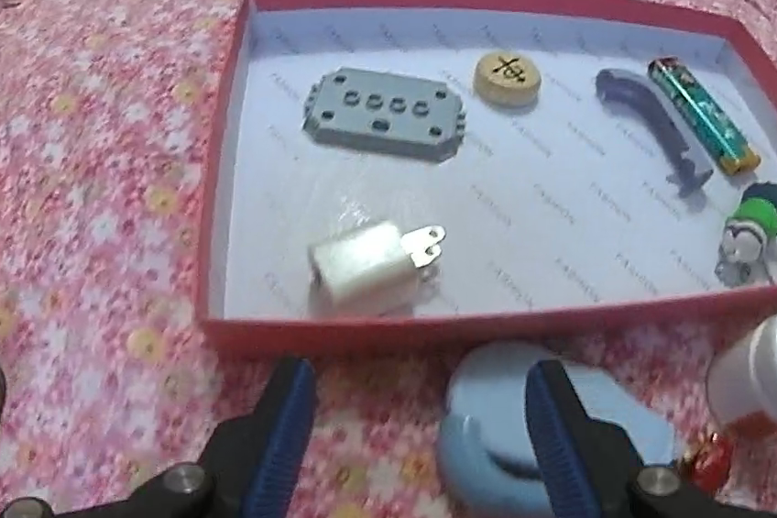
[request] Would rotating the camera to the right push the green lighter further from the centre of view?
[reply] no
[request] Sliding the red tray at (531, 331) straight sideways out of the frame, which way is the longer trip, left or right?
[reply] left
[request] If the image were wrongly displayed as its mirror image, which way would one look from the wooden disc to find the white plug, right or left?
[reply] right
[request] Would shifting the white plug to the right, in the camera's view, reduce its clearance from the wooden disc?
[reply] yes
